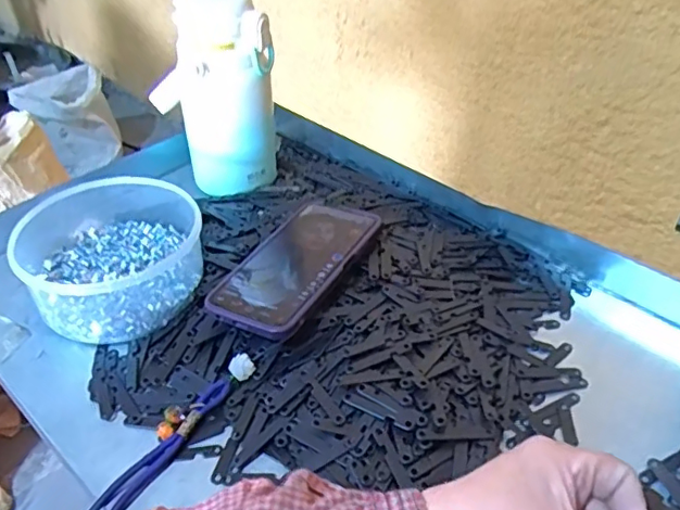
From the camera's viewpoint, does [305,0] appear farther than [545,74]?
Yes

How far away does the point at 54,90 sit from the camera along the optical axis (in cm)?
225.8

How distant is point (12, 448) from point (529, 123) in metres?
1.350

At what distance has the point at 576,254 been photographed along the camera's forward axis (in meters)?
0.555

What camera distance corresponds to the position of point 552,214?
1403mm

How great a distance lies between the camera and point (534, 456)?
30.6cm

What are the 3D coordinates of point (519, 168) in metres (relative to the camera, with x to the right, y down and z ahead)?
(0.417, -0.200, 1.442)

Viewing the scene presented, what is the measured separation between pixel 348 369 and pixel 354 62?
1345 millimetres

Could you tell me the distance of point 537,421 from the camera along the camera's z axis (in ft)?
1.398

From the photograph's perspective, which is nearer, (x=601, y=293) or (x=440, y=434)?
(x=440, y=434)

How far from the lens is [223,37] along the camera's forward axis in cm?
54.2

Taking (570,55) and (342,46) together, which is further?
(342,46)

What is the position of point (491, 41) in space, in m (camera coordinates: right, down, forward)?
(0.326, -0.461, 1.339)

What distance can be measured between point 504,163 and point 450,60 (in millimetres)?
273

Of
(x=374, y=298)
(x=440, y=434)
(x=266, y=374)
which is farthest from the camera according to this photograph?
(x=374, y=298)

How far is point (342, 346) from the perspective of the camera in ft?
1.482

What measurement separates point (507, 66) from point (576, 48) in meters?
0.157

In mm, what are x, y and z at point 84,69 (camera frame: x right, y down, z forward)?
(-899, -651, 2134)

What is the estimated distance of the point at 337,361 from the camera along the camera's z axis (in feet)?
1.445

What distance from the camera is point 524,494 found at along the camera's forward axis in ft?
0.953

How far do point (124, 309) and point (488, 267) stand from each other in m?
0.306

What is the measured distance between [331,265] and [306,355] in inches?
3.28

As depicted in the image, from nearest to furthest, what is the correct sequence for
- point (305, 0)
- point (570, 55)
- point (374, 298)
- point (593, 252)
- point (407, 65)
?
1. point (374, 298)
2. point (593, 252)
3. point (570, 55)
4. point (407, 65)
5. point (305, 0)
